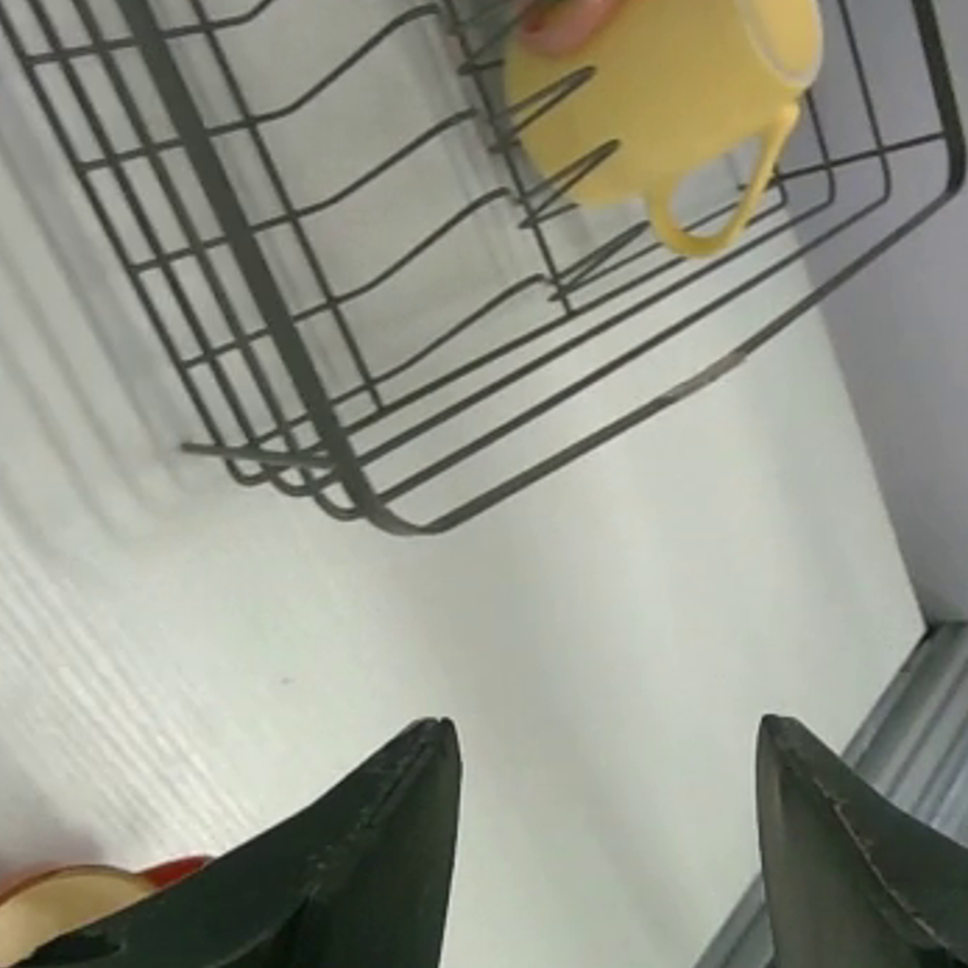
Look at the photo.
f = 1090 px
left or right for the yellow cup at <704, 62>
Looks like right.
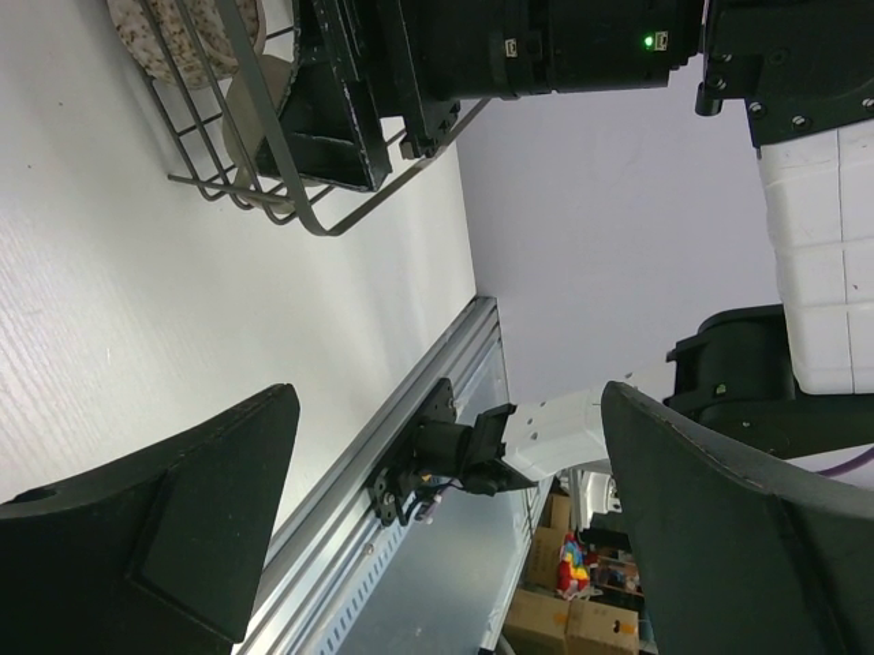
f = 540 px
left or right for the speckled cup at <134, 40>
Looks like left.
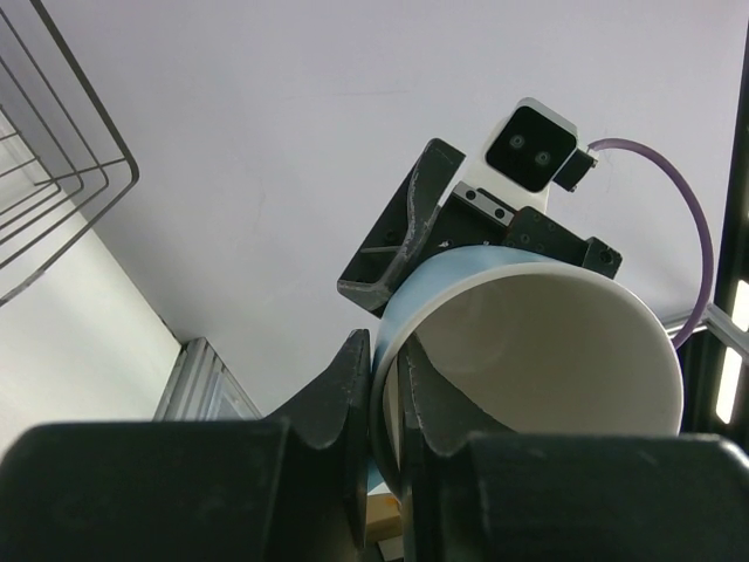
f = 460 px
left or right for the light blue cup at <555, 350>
Looks like right.
